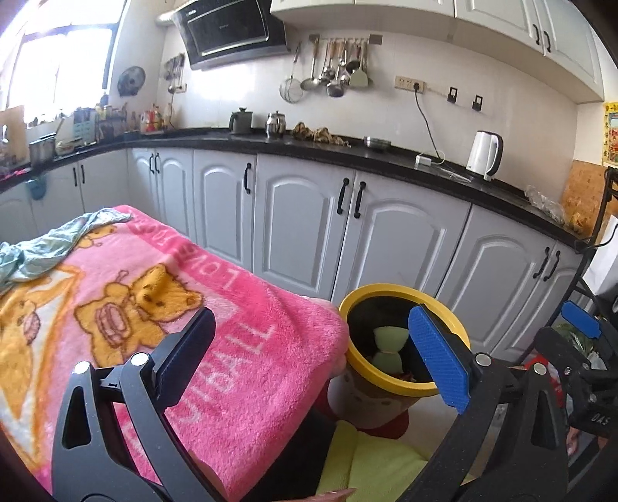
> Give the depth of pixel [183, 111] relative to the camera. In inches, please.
Roughly 63 in from the viewpoint.
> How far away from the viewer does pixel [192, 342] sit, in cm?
Around 8 cm.
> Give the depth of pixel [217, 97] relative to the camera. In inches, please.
56 in.
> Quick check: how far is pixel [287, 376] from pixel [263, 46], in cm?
Just about 159 cm.
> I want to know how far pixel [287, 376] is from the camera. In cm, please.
The camera is 24 cm from pixel [287, 376].
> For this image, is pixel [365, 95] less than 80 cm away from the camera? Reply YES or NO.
NO
